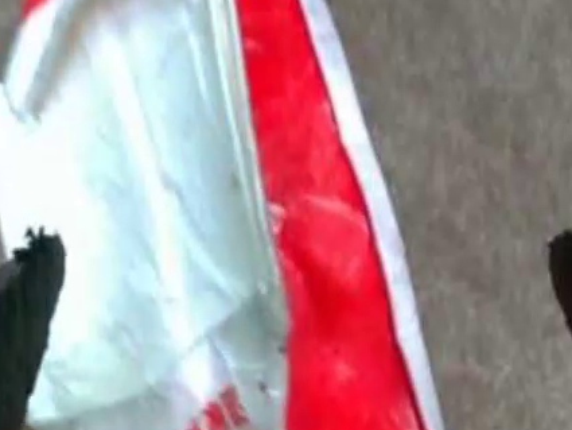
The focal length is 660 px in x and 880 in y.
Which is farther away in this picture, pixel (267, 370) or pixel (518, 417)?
pixel (518, 417)
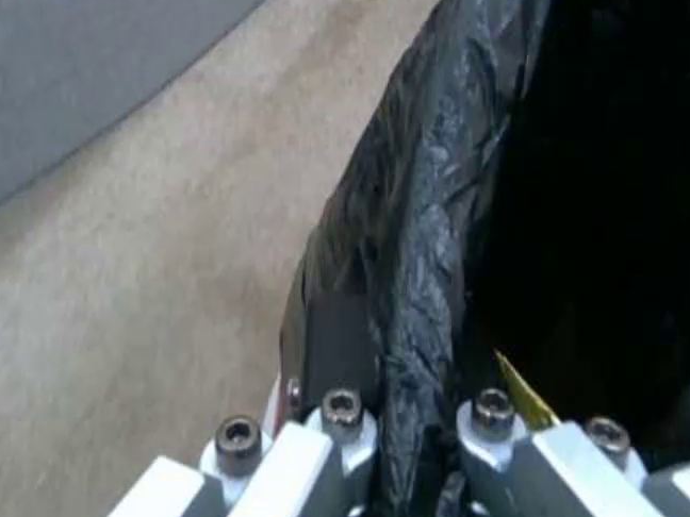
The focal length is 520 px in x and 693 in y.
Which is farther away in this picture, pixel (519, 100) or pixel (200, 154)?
pixel (200, 154)
